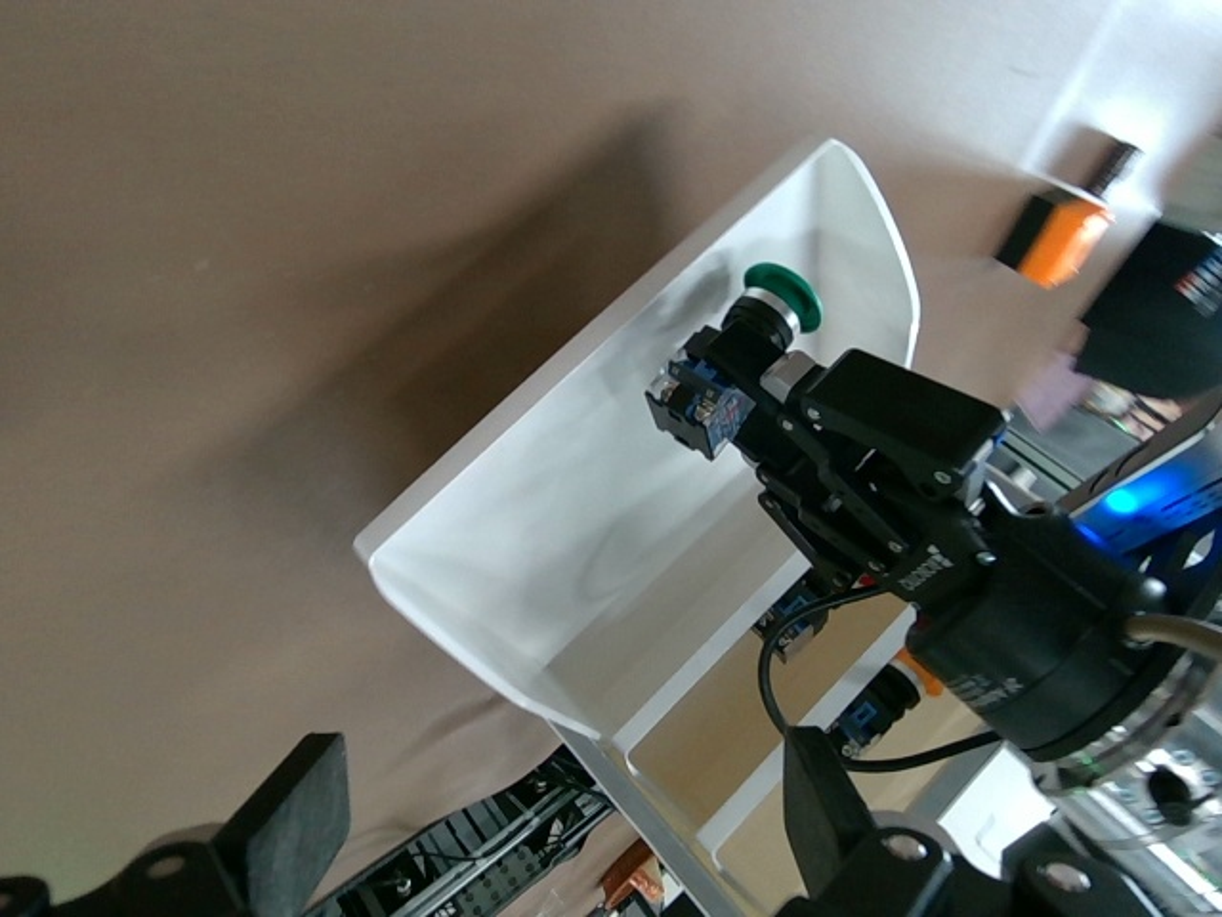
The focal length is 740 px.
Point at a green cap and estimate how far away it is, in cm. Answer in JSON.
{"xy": [766, 276], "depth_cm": 30.2}
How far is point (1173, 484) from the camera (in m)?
0.291
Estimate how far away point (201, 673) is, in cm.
37.6
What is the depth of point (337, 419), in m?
0.330
